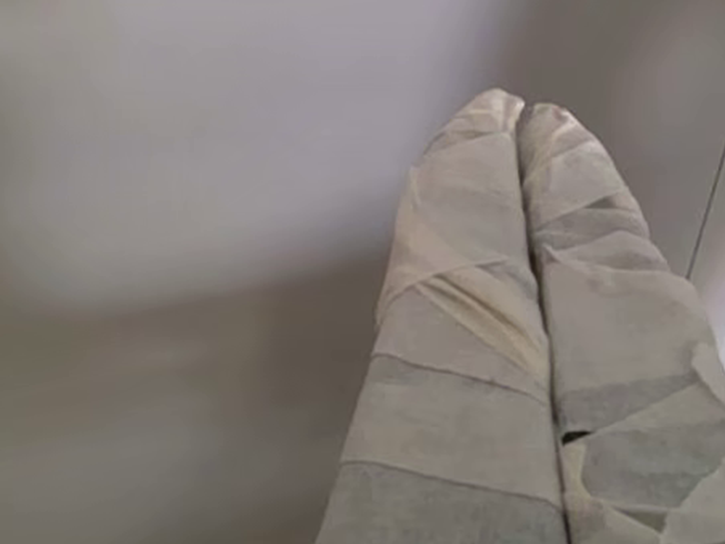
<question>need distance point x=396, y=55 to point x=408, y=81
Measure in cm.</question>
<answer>1.7 centimeters.</answer>
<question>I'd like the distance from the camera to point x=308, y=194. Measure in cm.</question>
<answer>47.8 centimeters.</answer>
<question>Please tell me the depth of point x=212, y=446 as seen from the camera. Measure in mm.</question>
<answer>626 millimeters.</answer>
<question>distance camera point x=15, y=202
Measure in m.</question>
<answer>0.424 meters.</answer>
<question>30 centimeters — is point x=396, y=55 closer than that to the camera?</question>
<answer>No.</answer>
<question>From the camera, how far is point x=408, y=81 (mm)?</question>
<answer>442 millimeters.</answer>
